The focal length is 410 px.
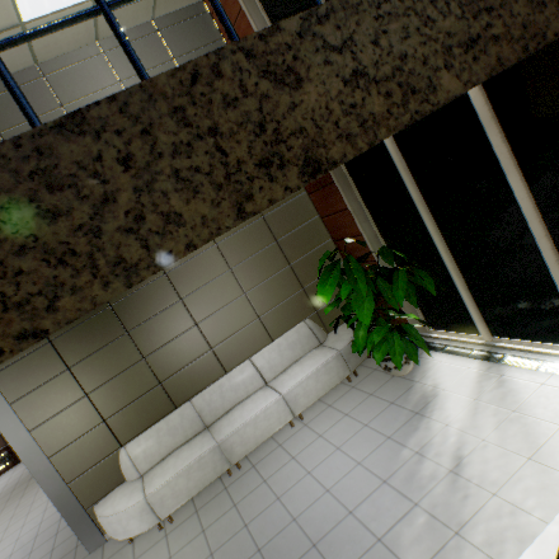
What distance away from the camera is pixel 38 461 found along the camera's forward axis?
5.79m

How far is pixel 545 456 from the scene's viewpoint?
12.7 ft

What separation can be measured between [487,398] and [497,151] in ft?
9.11

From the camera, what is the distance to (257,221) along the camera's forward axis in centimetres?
723

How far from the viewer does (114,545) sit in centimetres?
591

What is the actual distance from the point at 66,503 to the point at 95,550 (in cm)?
88

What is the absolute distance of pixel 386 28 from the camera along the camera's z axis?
2.94ft

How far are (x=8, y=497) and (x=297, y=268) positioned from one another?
10.2 m

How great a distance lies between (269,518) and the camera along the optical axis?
484cm

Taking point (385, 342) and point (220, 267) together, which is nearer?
point (385, 342)

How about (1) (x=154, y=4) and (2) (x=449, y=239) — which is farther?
(1) (x=154, y=4)

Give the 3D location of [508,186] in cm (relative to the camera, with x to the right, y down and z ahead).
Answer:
(243, -99, 453)

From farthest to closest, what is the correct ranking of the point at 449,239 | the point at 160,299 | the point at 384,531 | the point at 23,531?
the point at 23,531 → the point at 160,299 → the point at 449,239 → the point at 384,531

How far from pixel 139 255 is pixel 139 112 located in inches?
9.9

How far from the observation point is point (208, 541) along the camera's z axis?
16.4 feet

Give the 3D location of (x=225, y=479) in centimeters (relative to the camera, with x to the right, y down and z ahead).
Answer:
(-84, 302, 607)

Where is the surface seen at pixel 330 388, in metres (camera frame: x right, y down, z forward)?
(0.82, 1.78, 6.71)

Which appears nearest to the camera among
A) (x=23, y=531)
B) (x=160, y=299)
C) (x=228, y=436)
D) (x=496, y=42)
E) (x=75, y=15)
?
(x=75, y=15)

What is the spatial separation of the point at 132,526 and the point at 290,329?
12.7ft

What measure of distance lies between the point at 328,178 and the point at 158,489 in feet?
17.8

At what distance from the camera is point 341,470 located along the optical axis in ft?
16.4

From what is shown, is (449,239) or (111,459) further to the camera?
(111,459)

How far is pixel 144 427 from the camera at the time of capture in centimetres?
640
